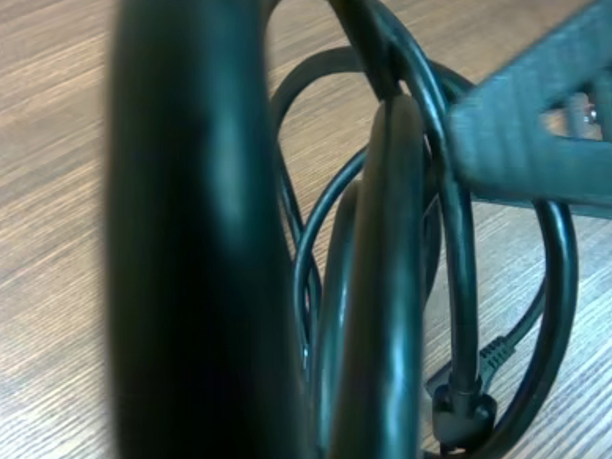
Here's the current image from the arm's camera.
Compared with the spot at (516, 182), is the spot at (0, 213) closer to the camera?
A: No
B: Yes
A

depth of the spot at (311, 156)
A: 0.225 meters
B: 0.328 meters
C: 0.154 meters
B

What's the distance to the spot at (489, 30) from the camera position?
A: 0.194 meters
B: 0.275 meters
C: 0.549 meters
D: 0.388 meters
D

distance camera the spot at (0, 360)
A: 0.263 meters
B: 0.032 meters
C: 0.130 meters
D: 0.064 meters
A

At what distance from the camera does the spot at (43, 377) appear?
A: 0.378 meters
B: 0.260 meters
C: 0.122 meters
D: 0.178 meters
B

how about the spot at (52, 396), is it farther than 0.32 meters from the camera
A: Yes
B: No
B

